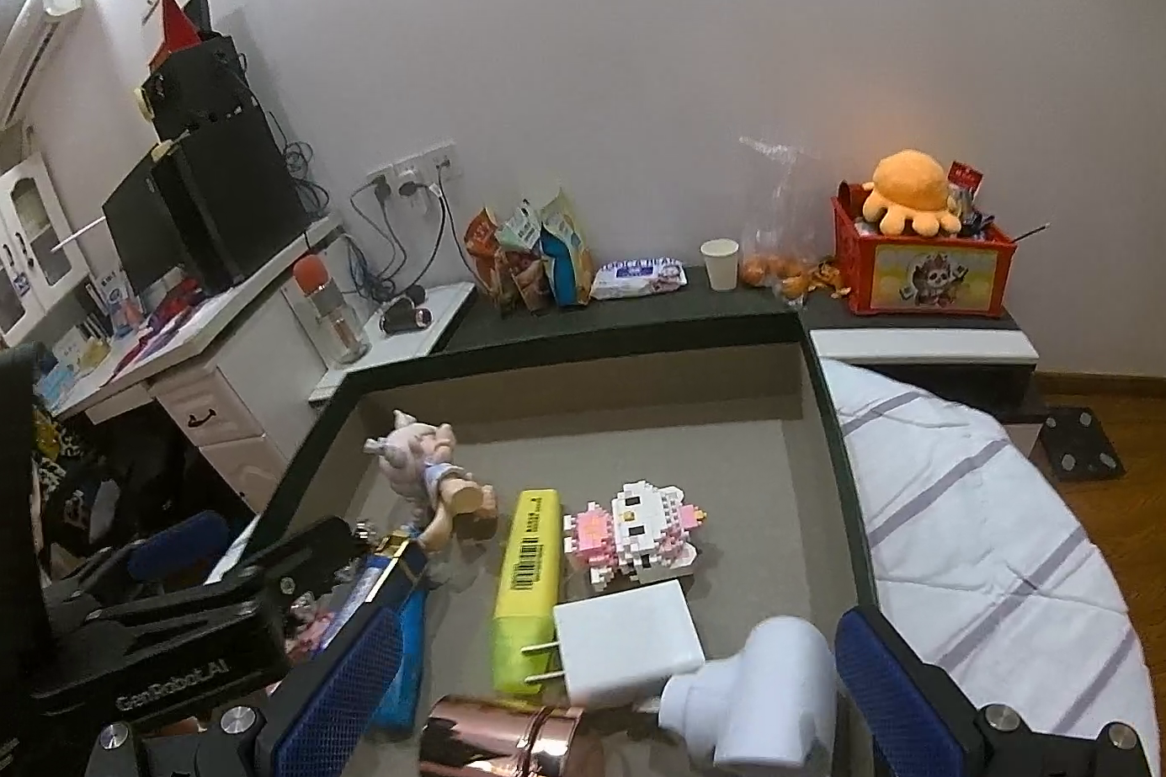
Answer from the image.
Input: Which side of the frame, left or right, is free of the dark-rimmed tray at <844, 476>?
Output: left
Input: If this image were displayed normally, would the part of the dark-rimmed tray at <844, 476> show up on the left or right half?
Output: right
